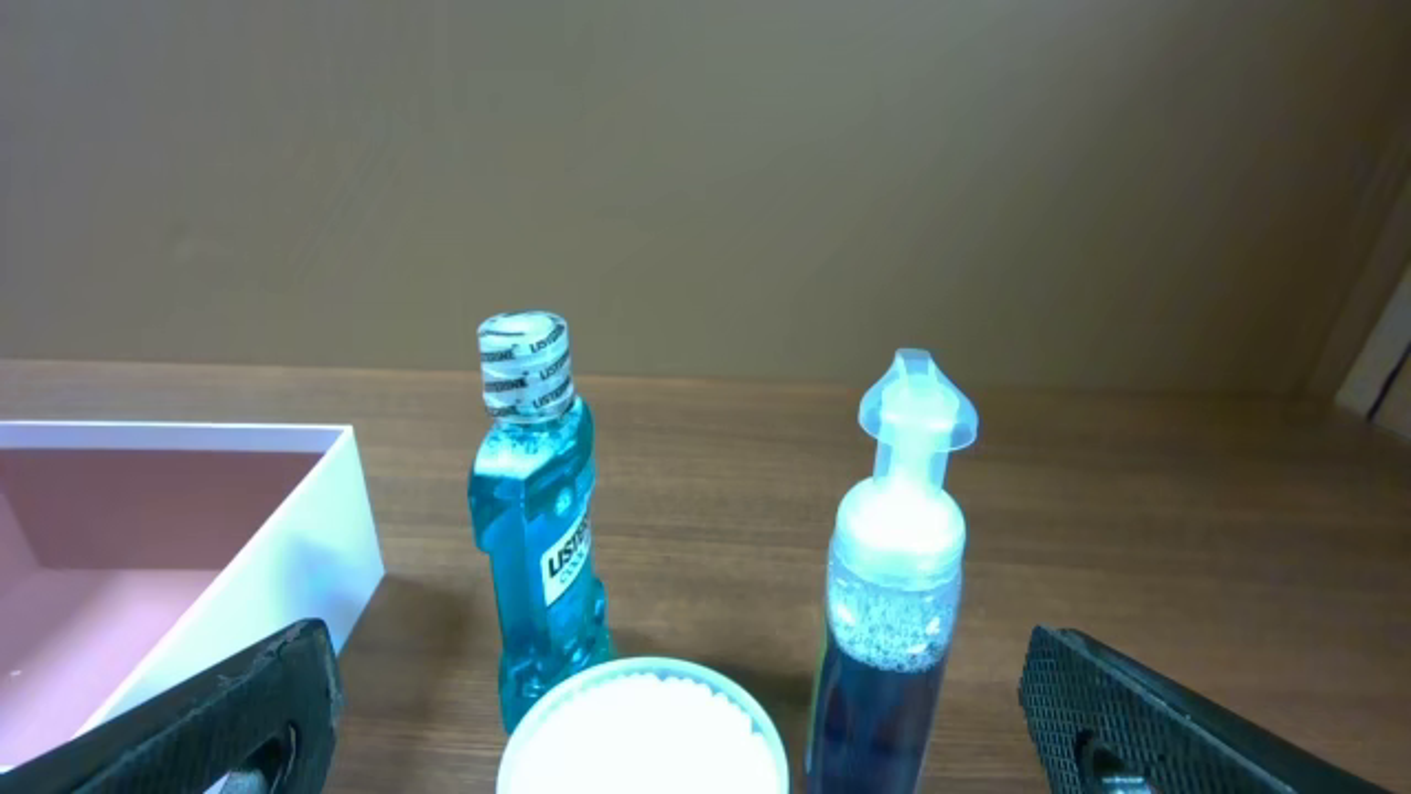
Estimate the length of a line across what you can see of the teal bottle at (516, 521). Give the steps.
Physical size: about 4.3 cm
Endpoints: (475, 525), (589, 515)
Apparent size = sqrt((589 - 475)^2 + (525 - 515)^2) = 114 px
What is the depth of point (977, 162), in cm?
55.6
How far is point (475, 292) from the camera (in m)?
0.613
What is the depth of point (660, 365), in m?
0.640
